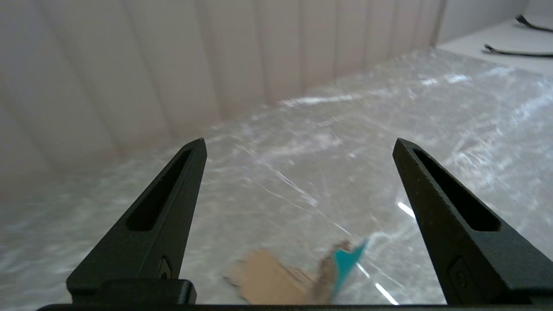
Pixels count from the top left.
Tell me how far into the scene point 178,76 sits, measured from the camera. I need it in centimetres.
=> About 38.5 centimetres.
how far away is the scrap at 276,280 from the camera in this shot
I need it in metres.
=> About 0.236 metres.
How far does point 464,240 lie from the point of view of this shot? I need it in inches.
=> About 2.8 inches.
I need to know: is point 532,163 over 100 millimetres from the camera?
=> Yes.
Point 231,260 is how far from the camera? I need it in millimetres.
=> About 260 millimetres.
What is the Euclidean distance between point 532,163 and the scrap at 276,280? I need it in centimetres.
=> About 32.2 centimetres.
